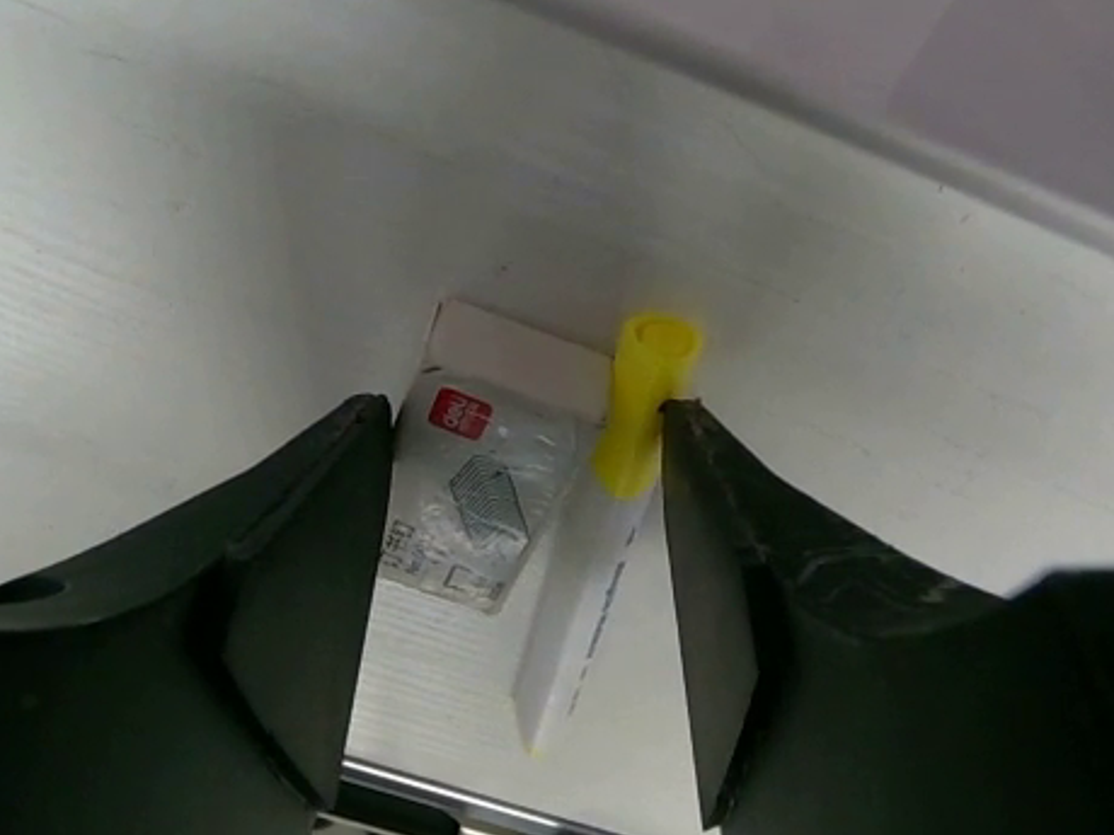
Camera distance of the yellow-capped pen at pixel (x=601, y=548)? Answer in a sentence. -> I'd estimate 17.1 centimeters.
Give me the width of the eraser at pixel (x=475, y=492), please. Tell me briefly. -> 2.9 centimeters, roughly.
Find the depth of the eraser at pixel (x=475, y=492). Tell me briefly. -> 15.1 centimeters, roughly.
